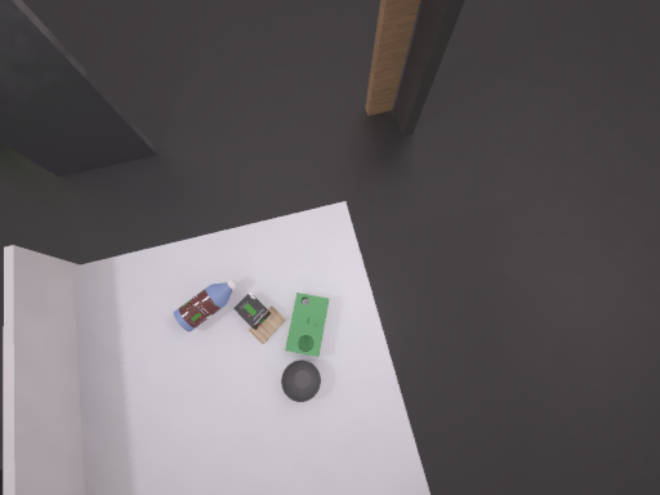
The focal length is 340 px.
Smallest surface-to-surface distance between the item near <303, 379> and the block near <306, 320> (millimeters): 12
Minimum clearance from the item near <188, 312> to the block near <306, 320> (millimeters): 147
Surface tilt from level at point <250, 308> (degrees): 11
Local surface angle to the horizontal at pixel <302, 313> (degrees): 2
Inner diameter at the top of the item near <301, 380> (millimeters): 88
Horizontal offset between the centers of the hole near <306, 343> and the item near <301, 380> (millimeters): 84
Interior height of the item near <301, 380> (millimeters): 30
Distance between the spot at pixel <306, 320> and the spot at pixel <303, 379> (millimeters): 141
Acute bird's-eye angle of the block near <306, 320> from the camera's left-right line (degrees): 80
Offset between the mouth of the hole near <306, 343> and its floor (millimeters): 24
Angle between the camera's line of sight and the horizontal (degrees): 75
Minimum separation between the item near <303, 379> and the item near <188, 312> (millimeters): 211
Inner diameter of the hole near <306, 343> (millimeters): 38
